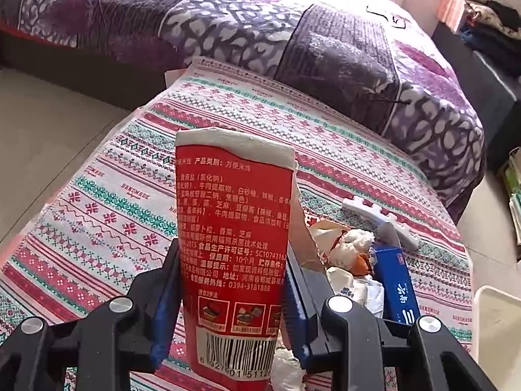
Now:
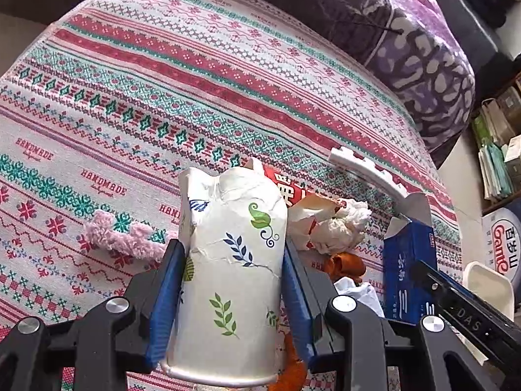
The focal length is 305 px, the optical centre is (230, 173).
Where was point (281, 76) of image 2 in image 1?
[309, 148]
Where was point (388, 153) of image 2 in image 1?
[396, 200]
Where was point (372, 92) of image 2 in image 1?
[385, 155]
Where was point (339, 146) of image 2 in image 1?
[352, 196]
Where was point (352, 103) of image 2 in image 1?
[366, 164]
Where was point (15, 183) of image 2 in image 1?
[121, 211]
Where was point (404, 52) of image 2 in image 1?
[414, 118]
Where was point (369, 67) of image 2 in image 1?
[386, 136]
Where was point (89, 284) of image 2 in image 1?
hidden
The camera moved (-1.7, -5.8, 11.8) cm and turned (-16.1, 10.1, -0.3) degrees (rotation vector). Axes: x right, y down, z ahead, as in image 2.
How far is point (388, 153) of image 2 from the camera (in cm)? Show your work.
In image 1: (396, 200)
Lens distortion: too large to triangulate
Estimated depth ≈ 35.1 cm
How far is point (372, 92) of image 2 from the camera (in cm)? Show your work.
In image 1: (385, 155)
Lens distortion: too large to triangulate
Estimated depth ≈ 40.9 cm
